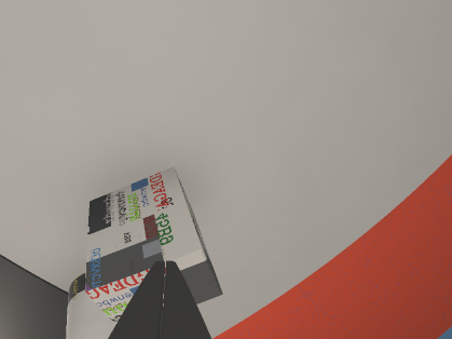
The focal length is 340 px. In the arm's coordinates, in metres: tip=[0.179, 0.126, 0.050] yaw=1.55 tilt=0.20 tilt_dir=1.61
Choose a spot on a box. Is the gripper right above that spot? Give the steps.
Box: pixel (144, 239)
Going straight down, the gripper lands at: (145, 165)
Offset right in the image ≈ -0.008 m
Offset up in the image ≈ -0.011 m
Image right, in the arm's axes = (cos(yaw), sin(yaw)) = (cos(1.55), sin(1.55)) = (0.021, 1.000)
Image up, in the arm's axes = (-sin(yaw), cos(yaw)) = (-1.000, 0.021)
Move = offset right · image right + offset up · image up = -0.008 · (0.021, 1.000) + (-0.011) · (-1.000, 0.021) = (0.011, -0.008) m
New position = tip + move = (0.179, 0.126) + (0.011, -0.008) = (0.190, 0.118) m
Distance to move = √(0.011² + (-0.008)²) = 0.014 m
Lined up (within 0.02 m)? 0.014 < 0.02, so yes
